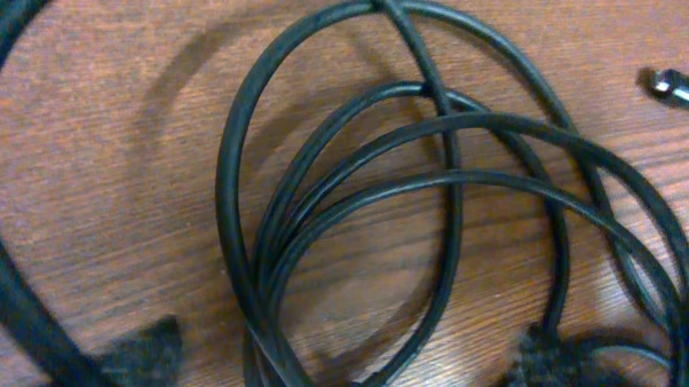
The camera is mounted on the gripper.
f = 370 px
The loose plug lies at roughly 18.1 centimeters from the camera.
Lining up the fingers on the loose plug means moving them 15.9 centimeters right and 4.5 centimeters up.
